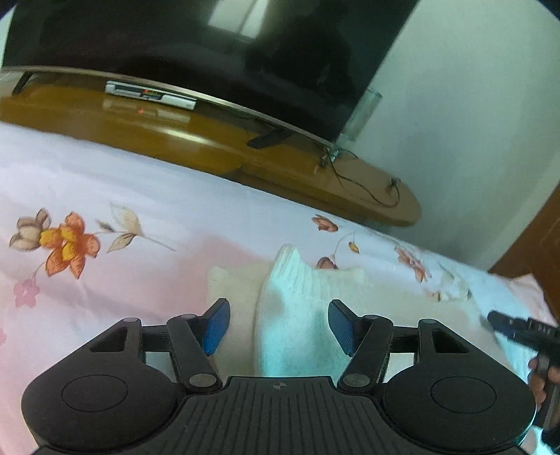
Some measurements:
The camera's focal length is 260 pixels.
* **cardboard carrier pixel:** No cardboard carrier in view
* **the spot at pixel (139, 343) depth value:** 7.3 centimeters
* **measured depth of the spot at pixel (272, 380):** 6.3 centimeters
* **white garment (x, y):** (298, 315)
